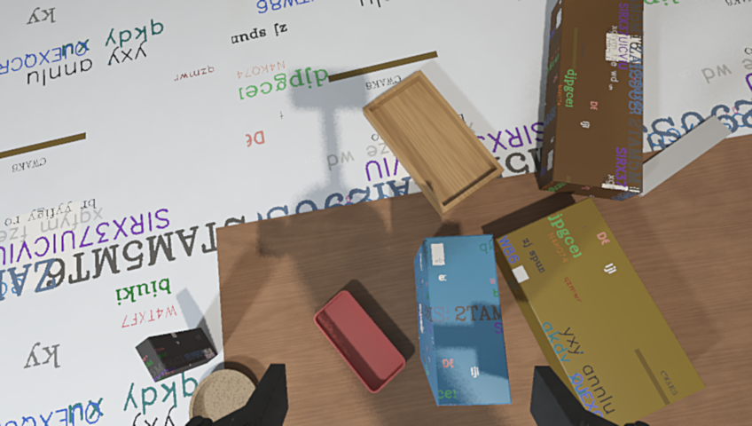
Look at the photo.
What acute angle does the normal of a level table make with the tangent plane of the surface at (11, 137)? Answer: 90°
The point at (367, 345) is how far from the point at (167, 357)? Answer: 15.3cm
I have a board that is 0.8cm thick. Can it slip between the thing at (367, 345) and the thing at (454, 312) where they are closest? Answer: Yes
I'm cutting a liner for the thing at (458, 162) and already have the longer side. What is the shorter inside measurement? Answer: 6.1cm
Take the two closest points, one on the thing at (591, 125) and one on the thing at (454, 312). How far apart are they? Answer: 10.2cm
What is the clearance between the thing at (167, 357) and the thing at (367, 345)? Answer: 9.2cm
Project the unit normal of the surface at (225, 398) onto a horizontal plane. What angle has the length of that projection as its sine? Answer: 0°
